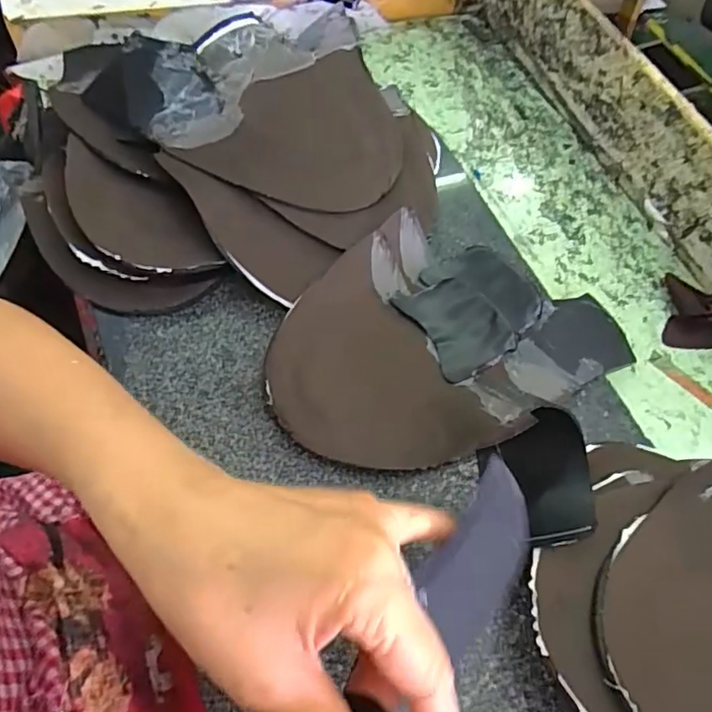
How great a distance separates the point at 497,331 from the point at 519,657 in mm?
208

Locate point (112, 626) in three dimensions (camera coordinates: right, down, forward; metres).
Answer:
(-0.149, 0.165, 0.346)

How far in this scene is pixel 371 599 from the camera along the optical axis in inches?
6.40

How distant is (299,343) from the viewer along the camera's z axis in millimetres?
390

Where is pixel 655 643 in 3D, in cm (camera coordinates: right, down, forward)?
(16.0, 15.3, 29.2)

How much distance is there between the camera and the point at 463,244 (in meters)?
0.456

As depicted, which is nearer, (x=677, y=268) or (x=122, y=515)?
(x=122, y=515)

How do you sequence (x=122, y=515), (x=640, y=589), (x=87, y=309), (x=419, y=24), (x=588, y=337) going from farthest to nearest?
(x=419, y=24), (x=588, y=337), (x=87, y=309), (x=640, y=589), (x=122, y=515)

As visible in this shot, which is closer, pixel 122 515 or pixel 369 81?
pixel 122 515

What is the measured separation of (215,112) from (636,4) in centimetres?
167.3

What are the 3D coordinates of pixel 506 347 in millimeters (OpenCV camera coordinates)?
(108, -7, 389)

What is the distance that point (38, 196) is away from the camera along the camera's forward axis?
43.5cm

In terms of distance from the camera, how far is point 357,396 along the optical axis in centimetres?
37.2

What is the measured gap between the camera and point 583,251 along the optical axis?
0.526 meters

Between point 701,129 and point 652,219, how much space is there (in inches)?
3.69

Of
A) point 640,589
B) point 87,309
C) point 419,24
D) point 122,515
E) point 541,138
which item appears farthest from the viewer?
point 419,24

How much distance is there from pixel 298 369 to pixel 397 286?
107mm

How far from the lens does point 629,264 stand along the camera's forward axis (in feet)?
1.724

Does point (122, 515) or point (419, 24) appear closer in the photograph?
point (122, 515)

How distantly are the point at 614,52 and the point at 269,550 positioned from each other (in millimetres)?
594

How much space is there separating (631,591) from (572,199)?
392 millimetres

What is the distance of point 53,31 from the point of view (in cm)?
56.1

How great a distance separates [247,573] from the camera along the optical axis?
17.0cm
